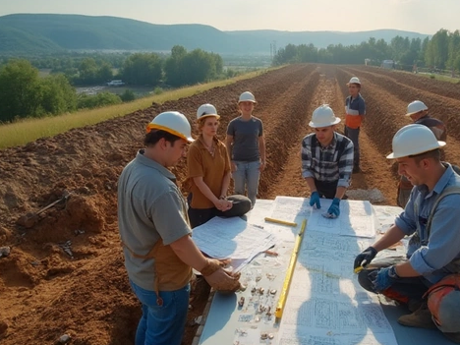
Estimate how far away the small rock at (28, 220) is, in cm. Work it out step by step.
Endpoints: (16, 224), (39, 214)
True size ~ 36.7 cm
Size in the image = sqrt((39 - 16)**2 + (224 - 214)**2) = 25 px
Focal length ~ 370 px
Distance = focal length * true size / size in the image = 370 * 36.7 / 25 = 543.2 cm
